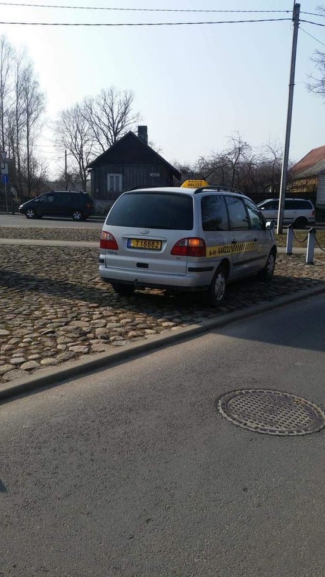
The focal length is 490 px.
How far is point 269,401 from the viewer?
4.26 m

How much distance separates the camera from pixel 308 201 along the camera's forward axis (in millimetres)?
30083

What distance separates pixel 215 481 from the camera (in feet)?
10.0

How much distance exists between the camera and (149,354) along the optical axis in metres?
5.47

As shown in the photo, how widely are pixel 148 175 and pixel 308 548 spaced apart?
126 feet

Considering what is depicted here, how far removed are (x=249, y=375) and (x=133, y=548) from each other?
8.83 feet

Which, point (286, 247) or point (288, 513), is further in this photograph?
point (286, 247)

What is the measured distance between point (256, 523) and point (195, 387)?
76.5 inches

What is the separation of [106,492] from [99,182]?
38.8 meters

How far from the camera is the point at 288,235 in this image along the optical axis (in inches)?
585

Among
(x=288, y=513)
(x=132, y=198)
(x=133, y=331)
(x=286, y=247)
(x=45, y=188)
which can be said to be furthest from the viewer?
(x=45, y=188)

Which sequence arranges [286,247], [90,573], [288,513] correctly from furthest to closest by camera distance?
[286,247] > [288,513] > [90,573]

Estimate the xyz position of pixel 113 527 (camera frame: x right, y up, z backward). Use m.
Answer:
(-0.26, -1.26, -2.61)

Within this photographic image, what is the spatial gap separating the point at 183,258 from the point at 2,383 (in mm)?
3358

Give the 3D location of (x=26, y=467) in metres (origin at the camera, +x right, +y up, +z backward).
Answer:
(-0.87, -1.15, -3.17)

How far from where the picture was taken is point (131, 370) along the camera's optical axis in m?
4.98

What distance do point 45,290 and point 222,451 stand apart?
5.60m

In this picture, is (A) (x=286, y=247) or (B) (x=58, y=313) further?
(A) (x=286, y=247)

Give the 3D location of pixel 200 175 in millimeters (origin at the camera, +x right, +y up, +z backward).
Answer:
(3418, 10046, -43995)

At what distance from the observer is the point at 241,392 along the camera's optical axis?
4441 mm

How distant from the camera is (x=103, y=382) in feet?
15.2

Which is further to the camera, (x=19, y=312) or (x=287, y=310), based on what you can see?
(x=287, y=310)

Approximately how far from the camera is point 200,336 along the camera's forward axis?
6.29 meters
